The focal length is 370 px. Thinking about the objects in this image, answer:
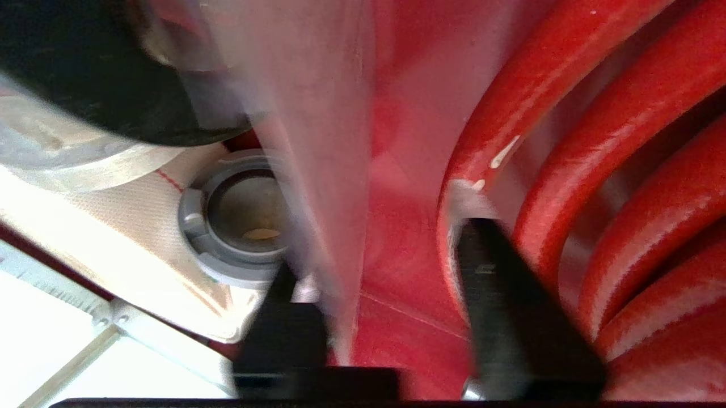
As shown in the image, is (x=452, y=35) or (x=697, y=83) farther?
(x=452, y=35)

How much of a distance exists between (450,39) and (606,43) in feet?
0.236

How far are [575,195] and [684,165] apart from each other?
0.101 ft

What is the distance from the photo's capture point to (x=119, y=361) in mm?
402

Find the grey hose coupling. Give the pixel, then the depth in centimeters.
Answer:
[238, 220], 26.0 centimeters

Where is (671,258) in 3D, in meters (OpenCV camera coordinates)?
(0.102, 0.018, 0.122)

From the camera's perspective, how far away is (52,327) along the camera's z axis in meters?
0.388

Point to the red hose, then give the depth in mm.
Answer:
(595, 141), 116 mm

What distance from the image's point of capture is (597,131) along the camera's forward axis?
11.5 cm

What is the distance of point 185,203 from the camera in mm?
239

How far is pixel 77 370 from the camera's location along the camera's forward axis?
0.413m

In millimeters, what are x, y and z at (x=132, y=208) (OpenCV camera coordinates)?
(-143, 3, 227)

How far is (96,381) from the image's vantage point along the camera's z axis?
1.326ft

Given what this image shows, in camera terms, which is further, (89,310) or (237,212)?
(89,310)

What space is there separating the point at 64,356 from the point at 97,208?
12.56 inches

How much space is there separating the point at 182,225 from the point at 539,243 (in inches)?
8.19

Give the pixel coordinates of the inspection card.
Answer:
[318,130]

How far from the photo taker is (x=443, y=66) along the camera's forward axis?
0.553 ft

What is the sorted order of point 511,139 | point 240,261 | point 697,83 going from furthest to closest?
point 240,261 > point 511,139 > point 697,83

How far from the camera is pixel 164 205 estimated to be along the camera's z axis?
0.241 metres
